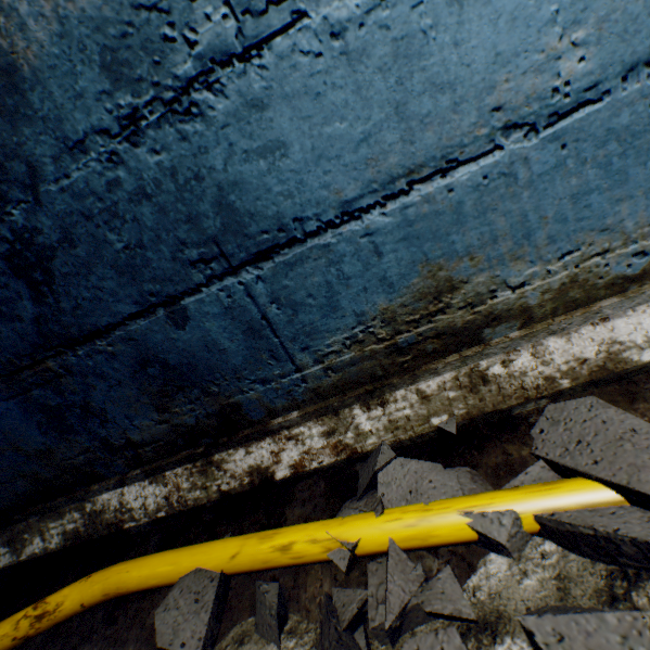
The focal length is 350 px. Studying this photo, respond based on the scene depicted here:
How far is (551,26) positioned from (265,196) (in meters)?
0.56

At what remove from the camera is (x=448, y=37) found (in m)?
0.56

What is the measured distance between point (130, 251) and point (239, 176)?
30 cm

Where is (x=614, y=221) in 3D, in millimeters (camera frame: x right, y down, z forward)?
(612, -218, 721)

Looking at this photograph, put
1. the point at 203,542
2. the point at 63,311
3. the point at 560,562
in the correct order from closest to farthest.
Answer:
the point at 560,562
the point at 63,311
the point at 203,542

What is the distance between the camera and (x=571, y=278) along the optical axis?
79 cm

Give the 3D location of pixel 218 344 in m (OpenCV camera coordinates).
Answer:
(-0.27, 0.05, 0.89)

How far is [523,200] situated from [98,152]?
84cm

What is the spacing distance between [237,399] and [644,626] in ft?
2.82

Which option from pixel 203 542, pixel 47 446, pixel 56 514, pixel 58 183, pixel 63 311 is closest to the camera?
pixel 58 183

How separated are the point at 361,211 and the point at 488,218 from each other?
0.88ft

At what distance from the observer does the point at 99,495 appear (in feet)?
3.88

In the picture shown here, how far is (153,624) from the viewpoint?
0.88 meters

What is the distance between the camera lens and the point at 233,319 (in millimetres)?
848

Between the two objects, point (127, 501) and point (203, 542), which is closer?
point (203, 542)

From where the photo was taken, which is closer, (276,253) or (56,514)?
(276,253)

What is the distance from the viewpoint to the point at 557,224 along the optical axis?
2.37ft

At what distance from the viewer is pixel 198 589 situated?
849mm

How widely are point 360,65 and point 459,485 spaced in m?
0.84

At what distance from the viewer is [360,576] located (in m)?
0.75

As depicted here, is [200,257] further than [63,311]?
No

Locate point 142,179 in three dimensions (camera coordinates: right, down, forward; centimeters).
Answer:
(-36, -29, 68)

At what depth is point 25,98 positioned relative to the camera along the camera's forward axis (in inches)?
24.1
